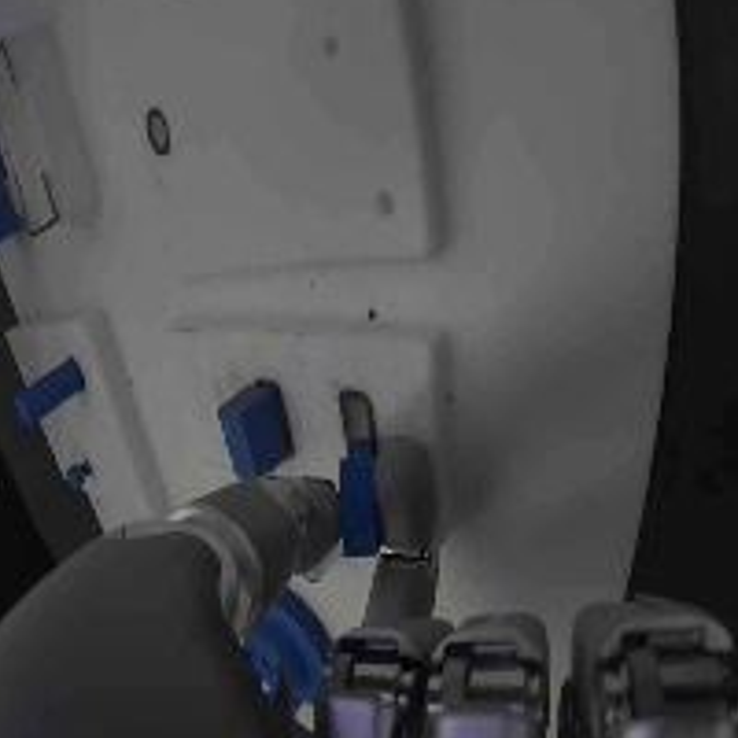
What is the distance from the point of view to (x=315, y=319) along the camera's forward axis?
0.15 metres

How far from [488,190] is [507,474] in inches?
2.29

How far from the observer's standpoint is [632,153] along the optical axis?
0.09 m

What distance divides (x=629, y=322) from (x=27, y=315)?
1.204 feet

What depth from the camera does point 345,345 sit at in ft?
0.46

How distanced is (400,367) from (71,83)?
172 millimetres

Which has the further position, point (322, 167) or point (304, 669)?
point (304, 669)

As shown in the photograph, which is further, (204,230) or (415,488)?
(204,230)

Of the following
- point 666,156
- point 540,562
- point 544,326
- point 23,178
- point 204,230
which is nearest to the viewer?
point 666,156

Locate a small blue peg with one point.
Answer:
[356, 492]

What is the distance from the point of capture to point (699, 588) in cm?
11.1

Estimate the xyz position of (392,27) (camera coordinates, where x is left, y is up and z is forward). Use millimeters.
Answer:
(-6, 57, 101)

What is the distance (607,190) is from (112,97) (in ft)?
0.56

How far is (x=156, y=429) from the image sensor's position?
10.06 inches

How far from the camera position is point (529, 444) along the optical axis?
0.412ft

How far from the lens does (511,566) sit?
14.2cm

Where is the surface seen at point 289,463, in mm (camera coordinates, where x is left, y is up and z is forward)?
(28, -26, 177)

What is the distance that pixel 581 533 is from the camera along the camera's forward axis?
0.12 meters
